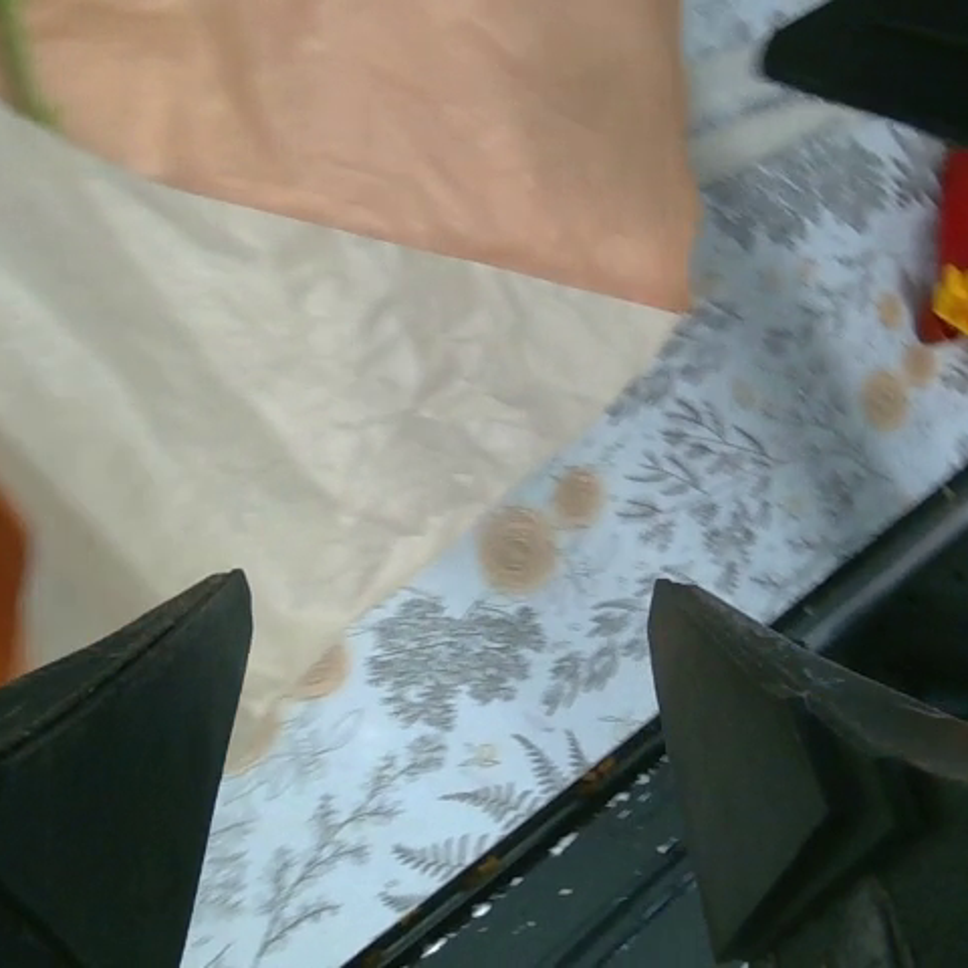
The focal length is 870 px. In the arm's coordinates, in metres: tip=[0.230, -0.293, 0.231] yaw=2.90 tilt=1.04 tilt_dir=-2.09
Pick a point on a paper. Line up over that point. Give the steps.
Paper: at (253, 392)
Going straight down, the gripper lands at: (223, 589)
Gap right in the picture ~ 0.008 m
Gap up in the picture ~ 0.079 m
Picture right, in the arm's axes = (cos(yaw), sin(yaw)) = (cos(2.90), sin(2.90)) = (-0.971, 0.239)
Picture up, in the arm's axes = (-sin(yaw), cos(yaw)) = (-0.239, -0.971)
Move = gap right * picture right + gap up * picture up = 0.008 * (-0.971, 0.239) + 0.079 * (-0.239, -0.971) = (-0.027, -0.075) m
New position = tip + move = (0.230, -0.293) + (-0.027, -0.075) = (0.203, -0.368) m
Length of the move = sqrt((-0.027)**2 + (-0.075)**2) = 0.080 m
Lined up before moving (within 0.02 m)? 0.080 >= 0.02, so no
